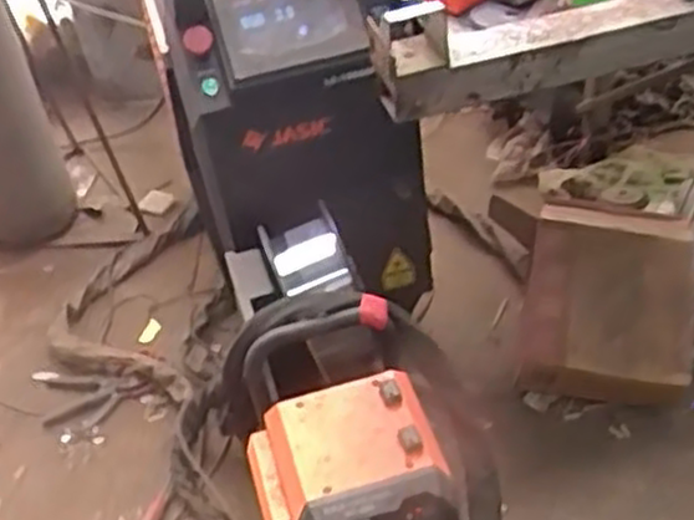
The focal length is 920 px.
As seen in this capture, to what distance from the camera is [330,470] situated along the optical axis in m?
1.096

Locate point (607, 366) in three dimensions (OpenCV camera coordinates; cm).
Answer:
(44.5, 18.3, 155.1)

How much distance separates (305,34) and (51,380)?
0.905 meters

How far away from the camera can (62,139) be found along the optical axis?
2.639 m

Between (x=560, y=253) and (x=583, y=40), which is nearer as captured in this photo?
(x=583, y=40)

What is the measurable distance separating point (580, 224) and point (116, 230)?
3.786ft

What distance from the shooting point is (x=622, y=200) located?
79.90 inches

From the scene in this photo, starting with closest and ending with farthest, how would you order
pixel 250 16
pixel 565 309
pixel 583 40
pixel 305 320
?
pixel 583 40
pixel 305 320
pixel 250 16
pixel 565 309

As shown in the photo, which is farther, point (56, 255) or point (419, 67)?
point (56, 255)

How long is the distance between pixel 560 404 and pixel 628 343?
0.174 meters

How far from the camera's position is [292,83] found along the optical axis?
1.496m

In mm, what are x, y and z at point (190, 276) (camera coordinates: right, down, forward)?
(-372, 44, 2203)

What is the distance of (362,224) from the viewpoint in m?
1.678

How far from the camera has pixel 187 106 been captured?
5.008ft

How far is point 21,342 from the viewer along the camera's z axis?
198.3 centimetres

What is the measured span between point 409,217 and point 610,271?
383mm

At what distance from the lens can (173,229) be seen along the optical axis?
2.308 metres

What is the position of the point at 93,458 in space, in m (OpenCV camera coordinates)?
(-0.472, 0.371, 1.690)

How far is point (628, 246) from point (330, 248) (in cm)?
60.2

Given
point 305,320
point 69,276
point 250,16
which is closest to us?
point 305,320

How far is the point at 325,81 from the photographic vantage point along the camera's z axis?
4.891 feet

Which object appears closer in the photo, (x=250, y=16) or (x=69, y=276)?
(x=250, y=16)

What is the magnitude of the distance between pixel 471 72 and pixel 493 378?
81.0cm
